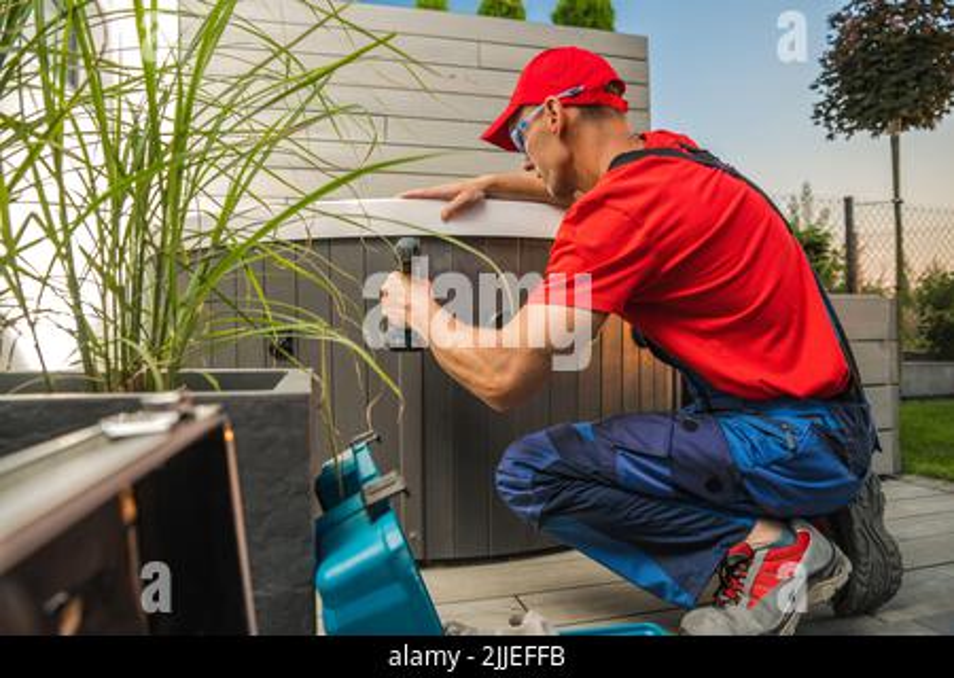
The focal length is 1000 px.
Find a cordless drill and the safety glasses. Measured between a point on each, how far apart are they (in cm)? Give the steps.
Cordless drill: at (403, 333), depth ≈ 158.8 cm
Safety glasses: at (533, 115), depth ≈ 160.1 cm
Offset in the image plane ≈ 40.6 cm
Depth offset = 160.1 - 158.8 = 1.3 cm
Distance = sqrt(offset in the image plane^2 + depth offset^2) = sqrt(40.6^2 + 1.3^2) = 40.6 cm
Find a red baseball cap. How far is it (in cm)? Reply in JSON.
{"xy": [558, 81], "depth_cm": 156.3}
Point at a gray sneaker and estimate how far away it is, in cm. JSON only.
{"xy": [770, 587], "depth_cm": 138.8}
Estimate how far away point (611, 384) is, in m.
1.885
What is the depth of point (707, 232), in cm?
142.3
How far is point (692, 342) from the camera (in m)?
1.489
